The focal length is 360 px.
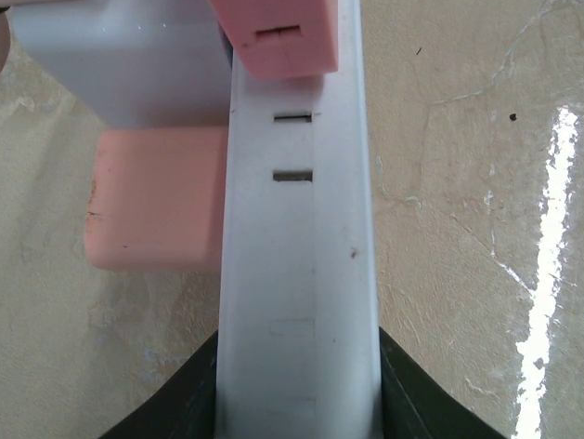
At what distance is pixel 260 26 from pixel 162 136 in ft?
0.156

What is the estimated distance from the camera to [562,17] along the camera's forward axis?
0.156 meters

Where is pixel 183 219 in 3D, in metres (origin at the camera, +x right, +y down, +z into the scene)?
(-0.028, 0.000, 0.095)

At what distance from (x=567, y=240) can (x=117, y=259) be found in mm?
157

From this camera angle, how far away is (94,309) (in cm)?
17.2

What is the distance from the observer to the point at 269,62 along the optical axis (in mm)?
78

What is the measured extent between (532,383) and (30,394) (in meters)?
0.214

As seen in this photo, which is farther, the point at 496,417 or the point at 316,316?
the point at 496,417

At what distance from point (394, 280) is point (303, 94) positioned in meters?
0.090

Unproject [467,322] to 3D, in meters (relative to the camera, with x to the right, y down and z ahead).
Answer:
(0.067, 0.039, 0.138)

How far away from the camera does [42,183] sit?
0.195 meters

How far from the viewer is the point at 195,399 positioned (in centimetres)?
6.3

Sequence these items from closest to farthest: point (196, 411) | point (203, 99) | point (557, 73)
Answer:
1. point (196, 411)
2. point (203, 99)
3. point (557, 73)

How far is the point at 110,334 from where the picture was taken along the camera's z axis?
16.7cm

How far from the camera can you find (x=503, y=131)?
151mm

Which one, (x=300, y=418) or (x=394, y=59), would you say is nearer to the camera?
(x=300, y=418)

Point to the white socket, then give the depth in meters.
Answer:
(298, 276), 0.075 meters

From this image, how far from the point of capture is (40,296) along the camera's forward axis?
0.588ft
